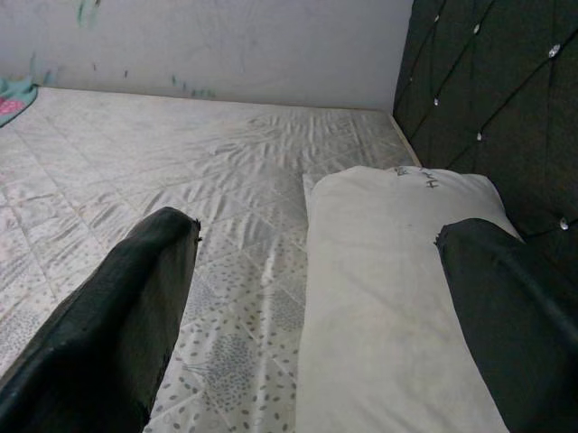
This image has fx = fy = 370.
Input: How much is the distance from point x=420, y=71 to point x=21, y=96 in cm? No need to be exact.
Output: 131 cm
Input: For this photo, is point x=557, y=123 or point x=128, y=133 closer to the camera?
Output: point x=557, y=123
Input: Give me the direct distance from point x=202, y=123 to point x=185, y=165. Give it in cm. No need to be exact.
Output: 30 cm
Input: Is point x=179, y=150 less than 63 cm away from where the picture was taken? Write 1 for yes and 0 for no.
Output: 0
